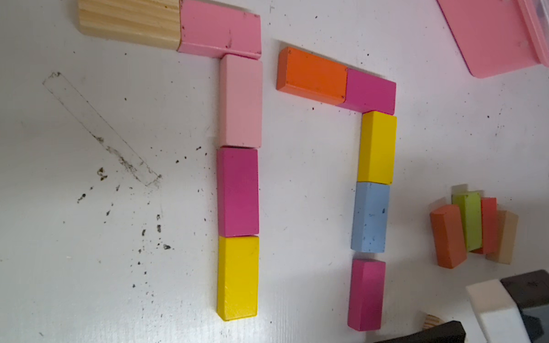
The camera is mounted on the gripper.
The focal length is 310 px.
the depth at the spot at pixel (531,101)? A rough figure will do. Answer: 46 centimeters
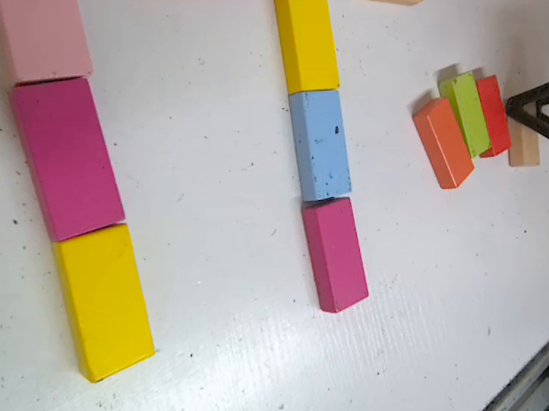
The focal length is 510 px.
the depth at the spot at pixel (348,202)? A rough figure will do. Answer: 31 centimeters
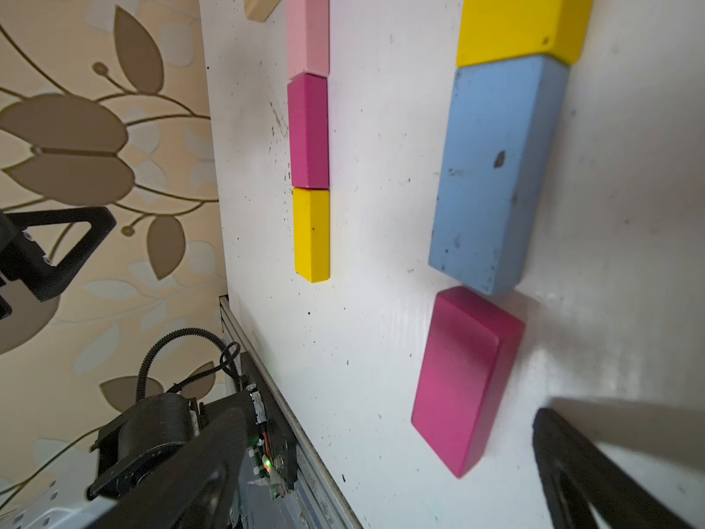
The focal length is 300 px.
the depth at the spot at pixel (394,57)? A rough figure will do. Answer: 12 centimeters
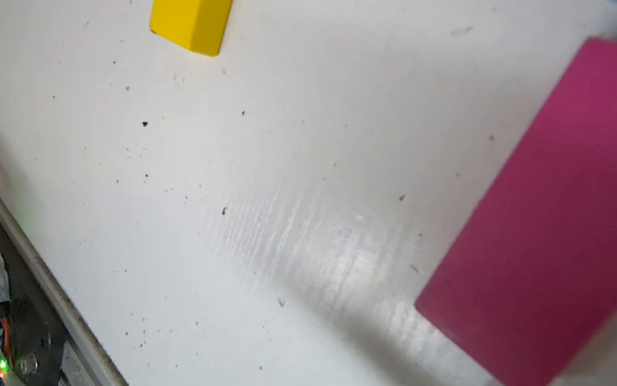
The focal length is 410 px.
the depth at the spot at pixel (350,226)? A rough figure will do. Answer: 12 centimeters
